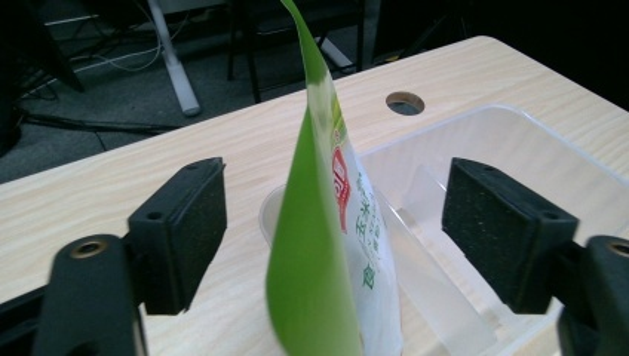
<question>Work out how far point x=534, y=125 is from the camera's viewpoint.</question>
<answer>254 millimetres.</answer>
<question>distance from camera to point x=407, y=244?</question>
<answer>227 millimetres.</answer>
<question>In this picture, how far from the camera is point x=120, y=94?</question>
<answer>1429 millimetres.</answer>
